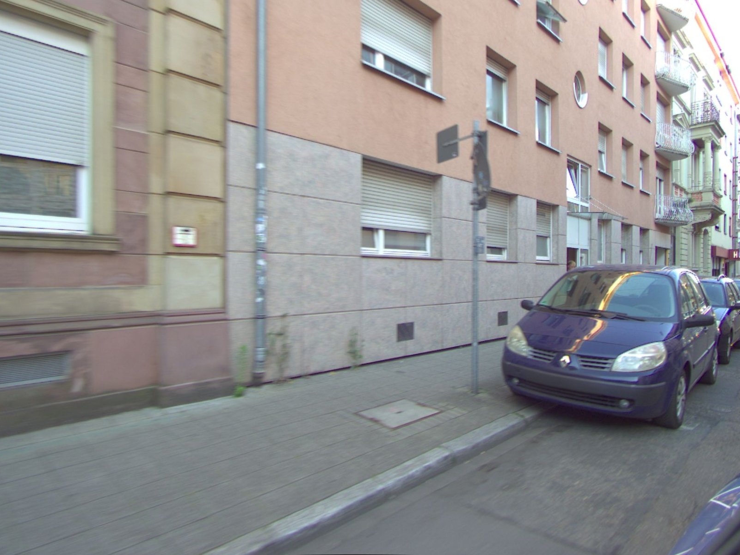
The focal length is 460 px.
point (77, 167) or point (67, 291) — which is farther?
point (77, 167)

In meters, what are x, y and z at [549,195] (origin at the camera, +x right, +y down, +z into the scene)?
(4.29, -1.88, 11.14)

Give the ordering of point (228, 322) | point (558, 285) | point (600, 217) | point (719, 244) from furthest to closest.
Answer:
point (719, 244) > point (600, 217) > point (558, 285) > point (228, 322)

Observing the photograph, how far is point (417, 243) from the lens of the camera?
8.05 metres

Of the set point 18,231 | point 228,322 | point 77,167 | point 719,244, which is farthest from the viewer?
point 719,244

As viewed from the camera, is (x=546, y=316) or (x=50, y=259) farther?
(x=546, y=316)

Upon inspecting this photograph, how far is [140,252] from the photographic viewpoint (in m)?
4.58

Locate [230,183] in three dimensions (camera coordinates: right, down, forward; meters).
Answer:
(-1.60, -1.03, 5.20)

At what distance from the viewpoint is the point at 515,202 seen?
1020 cm

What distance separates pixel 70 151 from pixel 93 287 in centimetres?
126

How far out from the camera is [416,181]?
26.0ft

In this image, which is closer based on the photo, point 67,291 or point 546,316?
point 67,291

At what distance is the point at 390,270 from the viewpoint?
7.09 m

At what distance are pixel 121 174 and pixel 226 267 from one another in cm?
141

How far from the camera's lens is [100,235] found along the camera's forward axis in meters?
4.27

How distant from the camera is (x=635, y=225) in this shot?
53.6 ft

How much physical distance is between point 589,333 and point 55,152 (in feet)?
17.8

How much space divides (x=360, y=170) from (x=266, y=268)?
212cm

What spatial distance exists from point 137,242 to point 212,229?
758 mm

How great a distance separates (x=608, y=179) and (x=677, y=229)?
11178 mm

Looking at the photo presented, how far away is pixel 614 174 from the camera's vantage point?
14.6 metres

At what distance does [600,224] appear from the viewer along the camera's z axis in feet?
45.5

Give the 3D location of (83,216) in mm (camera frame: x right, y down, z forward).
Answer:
(-2810, -573, 4410)
